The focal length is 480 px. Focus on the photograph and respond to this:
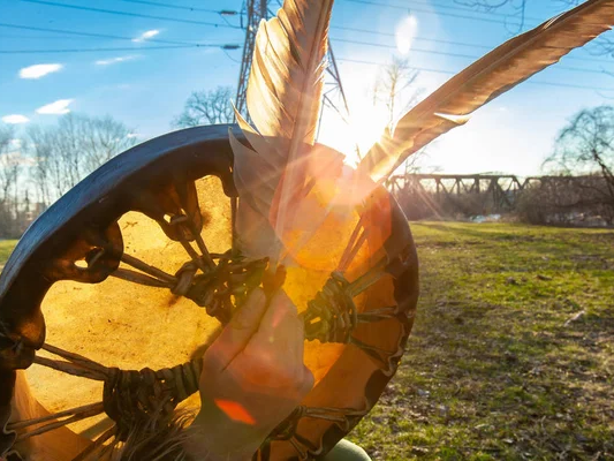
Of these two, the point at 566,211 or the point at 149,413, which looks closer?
the point at 149,413

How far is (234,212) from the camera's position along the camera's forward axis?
3.69 feet

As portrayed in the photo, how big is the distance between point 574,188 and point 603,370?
1616 centimetres

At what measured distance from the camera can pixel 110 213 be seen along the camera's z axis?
896 millimetres

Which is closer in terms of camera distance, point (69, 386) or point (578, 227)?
point (69, 386)

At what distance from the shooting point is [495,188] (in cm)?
2589

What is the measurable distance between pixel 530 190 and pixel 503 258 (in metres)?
11.5

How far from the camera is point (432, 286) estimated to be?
6408mm

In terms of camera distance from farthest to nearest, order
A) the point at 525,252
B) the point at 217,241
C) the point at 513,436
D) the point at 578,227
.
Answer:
the point at 578,227
the point at 525,252
the point at 513,436
the point at 217,241

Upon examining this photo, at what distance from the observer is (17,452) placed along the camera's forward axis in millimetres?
1007

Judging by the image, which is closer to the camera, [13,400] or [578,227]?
[13,400]

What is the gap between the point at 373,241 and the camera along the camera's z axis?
1.24 meters

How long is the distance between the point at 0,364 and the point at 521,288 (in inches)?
238

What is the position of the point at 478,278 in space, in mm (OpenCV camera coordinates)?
(2456, 683, 6758)

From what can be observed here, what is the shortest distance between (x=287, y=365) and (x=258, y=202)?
323 mm

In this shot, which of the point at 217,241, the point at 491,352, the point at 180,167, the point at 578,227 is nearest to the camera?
the point at 180,167

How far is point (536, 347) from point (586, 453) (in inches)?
62.6

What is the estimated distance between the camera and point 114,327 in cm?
119

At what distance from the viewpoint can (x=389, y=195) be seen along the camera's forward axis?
1167 millimetres

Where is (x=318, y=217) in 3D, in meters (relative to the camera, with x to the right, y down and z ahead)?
(0.02, -0.03, 1.00)

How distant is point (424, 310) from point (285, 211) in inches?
178

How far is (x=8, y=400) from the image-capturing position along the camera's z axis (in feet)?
3.12

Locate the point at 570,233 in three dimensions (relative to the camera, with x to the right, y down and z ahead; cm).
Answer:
(746, 8, 1330)
